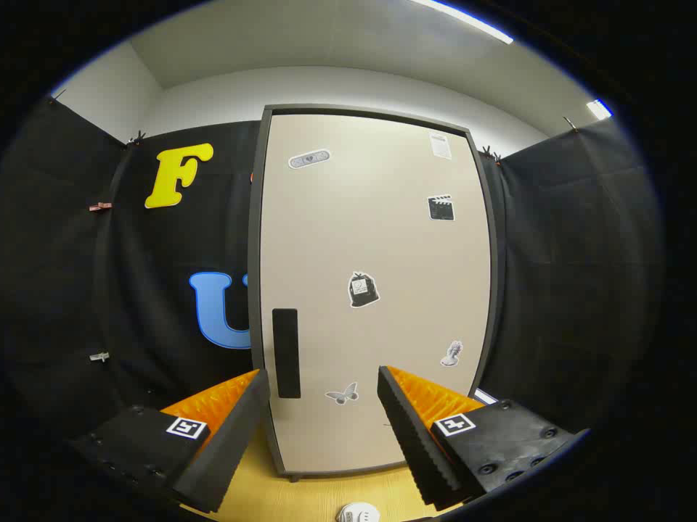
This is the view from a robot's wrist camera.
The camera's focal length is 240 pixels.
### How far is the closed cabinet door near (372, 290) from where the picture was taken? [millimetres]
310 millimeters.

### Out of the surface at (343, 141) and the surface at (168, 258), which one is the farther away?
The surface at (168, 258).

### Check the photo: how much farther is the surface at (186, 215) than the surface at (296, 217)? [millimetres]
396 millimeters.

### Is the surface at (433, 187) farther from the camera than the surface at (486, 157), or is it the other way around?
The surface at (486, 157).

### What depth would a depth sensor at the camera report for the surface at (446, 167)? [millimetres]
334 millimeters.

